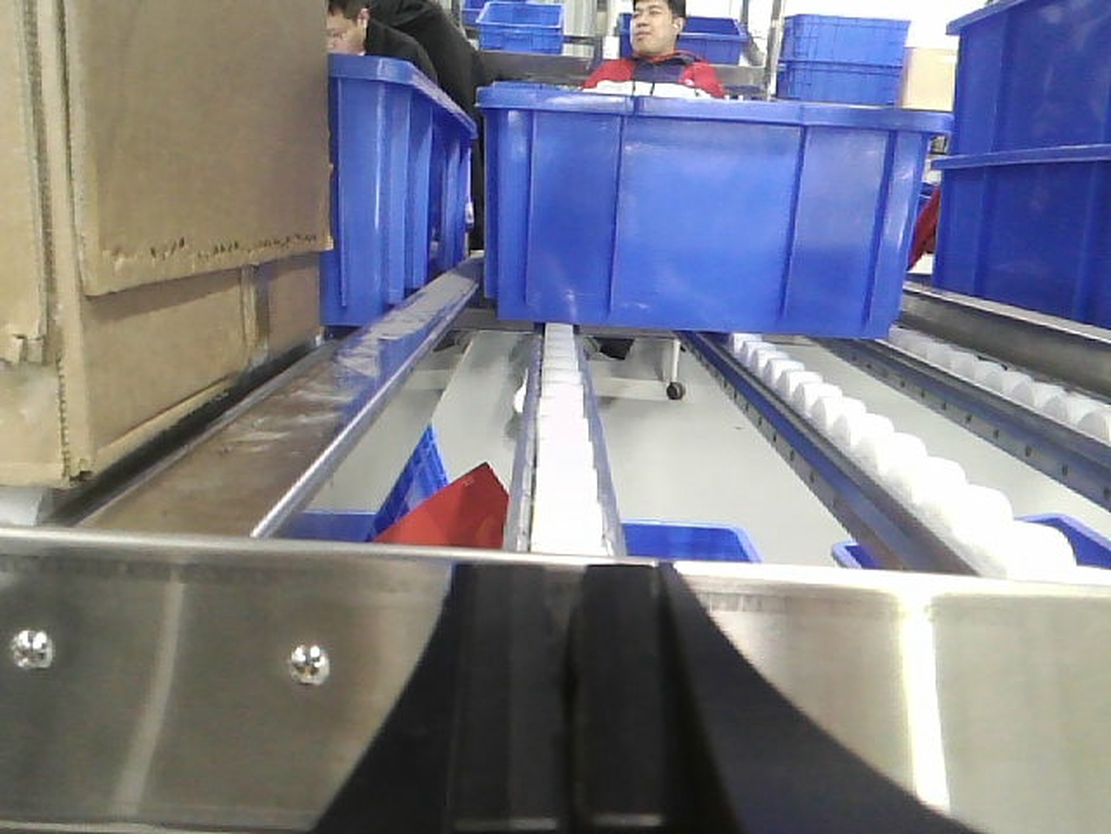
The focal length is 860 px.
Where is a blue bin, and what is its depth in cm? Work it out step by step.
Pixel: (703, 216)
Opposite edges: (488, 200), (911, 228)
Apparent size = √((911 − 488)² + (228 − 200)²) = 424 px
Actual size ≈ 32.9 cm
Depth = focal length × actual size / apparent size = 860 × 32.9 / 424 = 66.7 cm
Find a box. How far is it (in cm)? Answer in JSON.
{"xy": [144, 204], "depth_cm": 30.6}
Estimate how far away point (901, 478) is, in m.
0.343
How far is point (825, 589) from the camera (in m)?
0.194
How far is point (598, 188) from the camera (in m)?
0.659
